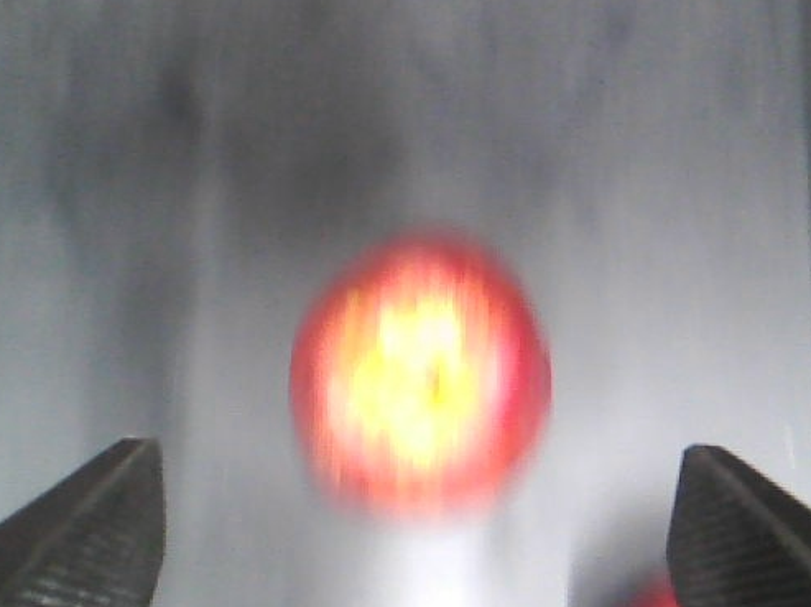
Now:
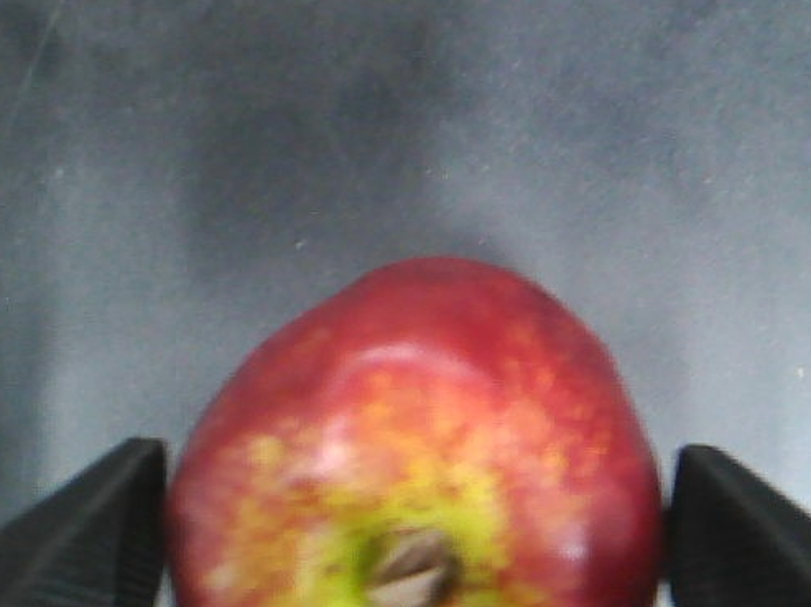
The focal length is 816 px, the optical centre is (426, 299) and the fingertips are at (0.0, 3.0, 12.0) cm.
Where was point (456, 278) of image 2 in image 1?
[433, 243]
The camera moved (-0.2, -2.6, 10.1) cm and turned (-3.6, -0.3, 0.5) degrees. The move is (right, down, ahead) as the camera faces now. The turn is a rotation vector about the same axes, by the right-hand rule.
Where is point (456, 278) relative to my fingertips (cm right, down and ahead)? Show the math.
Match in image 1: (433, 243)
Lens distortion: small
With the camera's turn undone = (433, 243) rotated by (3.6, 0.3, -0.5) degrees = (437, 191)
Shift in y = 191 - 278 = -87 px
Pixels from centre = 191 - 299 = -108 px
Depth = (focal length × move down - pixels from centre × move ahead) / shift = (816 × (-2.6) - (-108) × 10.1) / (-87) = (-2121.6 - (-1090.8)) / (-87) = -1030.8 / (-87) = 11.8 cm
Right of the camera = (x - centre x) × depth / focal length = (456 - 426) × 11.8 / 816 = 0.4 cm
Down from the camera = (y - centre y) × depth / focal length = (278 - 299) × 11.8 / 816 = -0.3 cm
Offset = (right, down, depth) - fingertips = (0.4, -0.3, 11.8) - (0.0, 3.0, 12.0) = (0.4, -3.3, -0.2) cm
Would closing now pinch that exact spot? no
